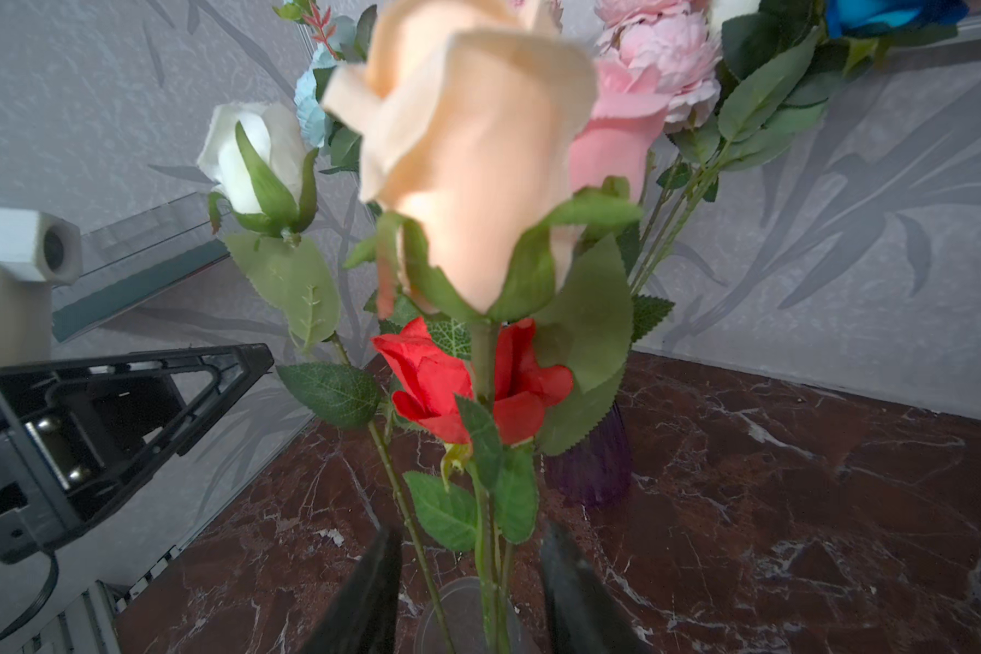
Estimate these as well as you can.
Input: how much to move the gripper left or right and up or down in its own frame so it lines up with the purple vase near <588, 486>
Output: 14.5 centimeters right and 25.9 centimeters down
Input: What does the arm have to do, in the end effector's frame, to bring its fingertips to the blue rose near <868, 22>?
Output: 19.5 centimeters right, 13.1 centimeters up and 15.6 centimeters forward
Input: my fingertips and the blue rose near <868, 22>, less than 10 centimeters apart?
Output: no
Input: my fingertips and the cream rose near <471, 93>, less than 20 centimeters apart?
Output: yes
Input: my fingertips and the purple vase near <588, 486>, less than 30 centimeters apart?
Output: no
